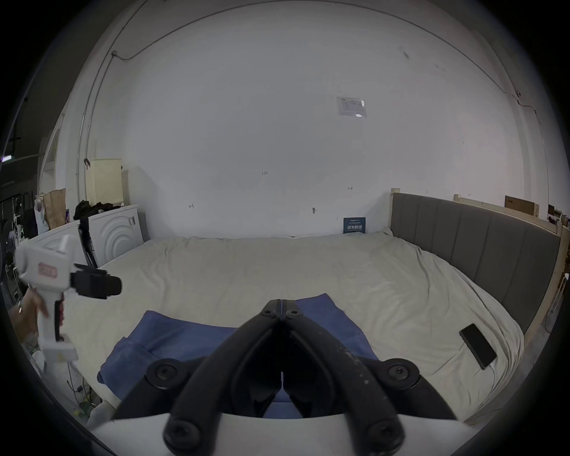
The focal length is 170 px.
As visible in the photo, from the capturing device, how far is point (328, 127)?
103.0 centimetres

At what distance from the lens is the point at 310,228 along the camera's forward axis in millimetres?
1213

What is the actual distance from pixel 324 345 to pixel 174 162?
1571 mm

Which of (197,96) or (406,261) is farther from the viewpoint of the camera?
(197,96)

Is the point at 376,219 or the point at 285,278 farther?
the point at 376,219

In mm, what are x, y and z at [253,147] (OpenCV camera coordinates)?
(-224, -576, 1100)

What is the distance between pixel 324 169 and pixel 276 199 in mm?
402

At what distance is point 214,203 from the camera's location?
1.217 meters

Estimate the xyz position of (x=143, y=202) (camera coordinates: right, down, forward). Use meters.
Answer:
(-1.391, -0.253, 1.266)

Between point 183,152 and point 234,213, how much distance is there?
2.271 ft

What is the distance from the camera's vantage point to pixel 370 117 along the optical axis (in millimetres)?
976

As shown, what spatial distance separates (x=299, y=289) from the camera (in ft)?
1.848

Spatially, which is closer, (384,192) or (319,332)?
(319,332)

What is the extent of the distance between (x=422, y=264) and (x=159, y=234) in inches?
76.88

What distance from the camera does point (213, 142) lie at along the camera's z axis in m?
1.100

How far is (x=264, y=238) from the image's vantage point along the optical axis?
1.159 meters

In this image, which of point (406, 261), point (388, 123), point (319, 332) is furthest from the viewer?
point (388, 123)

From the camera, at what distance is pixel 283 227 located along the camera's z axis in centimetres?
122.4

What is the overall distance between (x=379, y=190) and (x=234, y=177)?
3.529ft

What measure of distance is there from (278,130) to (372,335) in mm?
1230

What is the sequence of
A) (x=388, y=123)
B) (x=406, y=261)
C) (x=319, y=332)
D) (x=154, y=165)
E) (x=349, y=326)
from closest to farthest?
(x=319, y=332), (x=349, y=326), (x=406, y=261), (x=388, y=123), (x=154, y=165)

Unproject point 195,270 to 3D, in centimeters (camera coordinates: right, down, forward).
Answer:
(-41.4, 19.5, 69.6)

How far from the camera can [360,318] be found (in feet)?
1.284
